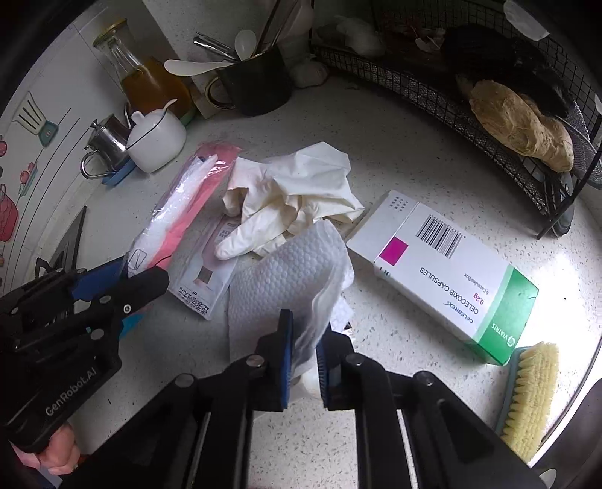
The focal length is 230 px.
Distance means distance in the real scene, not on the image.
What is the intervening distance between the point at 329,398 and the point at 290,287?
0.229ft

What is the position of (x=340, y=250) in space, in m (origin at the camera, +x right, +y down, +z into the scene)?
(0.020, -0.003, 0.121)

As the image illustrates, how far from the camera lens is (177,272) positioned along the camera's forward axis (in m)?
0.190

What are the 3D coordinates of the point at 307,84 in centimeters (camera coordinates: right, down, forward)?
(0.7, -24.7, 26.1)

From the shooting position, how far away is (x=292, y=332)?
10.8 cm

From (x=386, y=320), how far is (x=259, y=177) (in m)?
0.124

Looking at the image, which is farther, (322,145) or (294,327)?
(322,145)

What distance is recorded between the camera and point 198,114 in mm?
326

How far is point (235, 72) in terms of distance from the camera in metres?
0.199

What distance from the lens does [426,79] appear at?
14.8cm

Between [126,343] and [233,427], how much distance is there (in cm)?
21.6

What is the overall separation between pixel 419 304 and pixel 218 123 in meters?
0.343

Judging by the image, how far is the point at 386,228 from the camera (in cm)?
13.4

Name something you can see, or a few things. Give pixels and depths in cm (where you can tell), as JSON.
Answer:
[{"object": "white lidded sugar pot", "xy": [156, 139], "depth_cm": 23.3}, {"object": "cream latex glove", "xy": [286, 203], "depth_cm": 14.7}, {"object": "yellow-bristled scrub brush", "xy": [531, 395]}, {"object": "small steel pot", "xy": [107, 145]}, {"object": "flat white printed packet", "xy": [205, 278], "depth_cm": 17.8}, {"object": "white embossed paper towel", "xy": [286, 278], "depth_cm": 13.2}]

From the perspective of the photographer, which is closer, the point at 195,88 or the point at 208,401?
the point at 208,401

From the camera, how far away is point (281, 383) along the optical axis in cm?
7.0

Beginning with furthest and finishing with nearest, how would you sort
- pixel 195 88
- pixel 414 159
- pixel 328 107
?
pixel 195 88 > pixel 328 107 > pixel 414 159

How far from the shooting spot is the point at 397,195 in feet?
0.466
